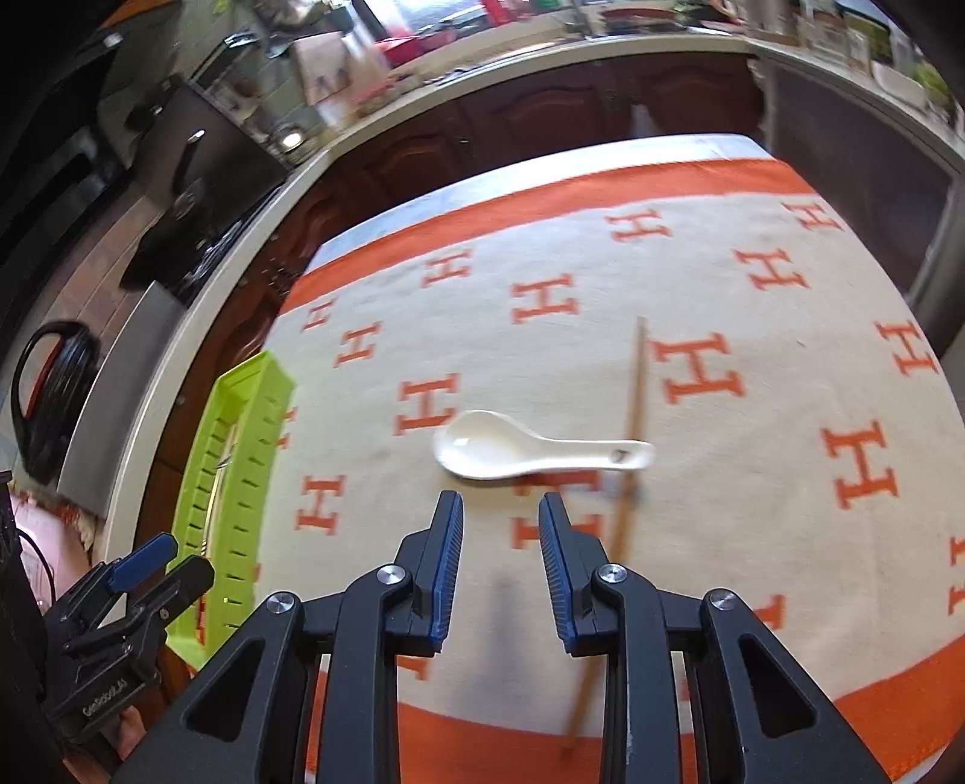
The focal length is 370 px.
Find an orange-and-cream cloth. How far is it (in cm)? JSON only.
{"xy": [806, 480], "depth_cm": 13.7}
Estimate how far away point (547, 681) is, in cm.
14.1
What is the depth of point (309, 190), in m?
0.652
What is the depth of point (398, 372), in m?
0.279
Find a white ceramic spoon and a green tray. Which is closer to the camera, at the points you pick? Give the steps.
White ceramic spoon: at (480, 445), depth ≈ 20.5 cm
Green tray: at (263, 385), depth ≈ 28.9 cm
Depths: 20.5 < 28.9
Answer: white ceramic spoon
